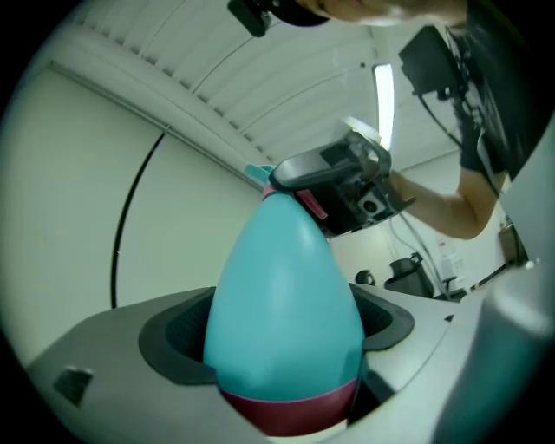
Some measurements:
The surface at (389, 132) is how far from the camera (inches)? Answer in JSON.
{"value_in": 44.5}

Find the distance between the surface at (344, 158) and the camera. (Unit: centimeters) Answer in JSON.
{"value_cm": 11.0}

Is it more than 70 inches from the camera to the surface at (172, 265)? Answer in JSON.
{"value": false}

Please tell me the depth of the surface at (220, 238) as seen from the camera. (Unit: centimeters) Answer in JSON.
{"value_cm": 117.3}

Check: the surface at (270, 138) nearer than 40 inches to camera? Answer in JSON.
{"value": false}

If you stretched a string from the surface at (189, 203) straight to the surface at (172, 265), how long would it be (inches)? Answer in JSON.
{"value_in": 21.3}

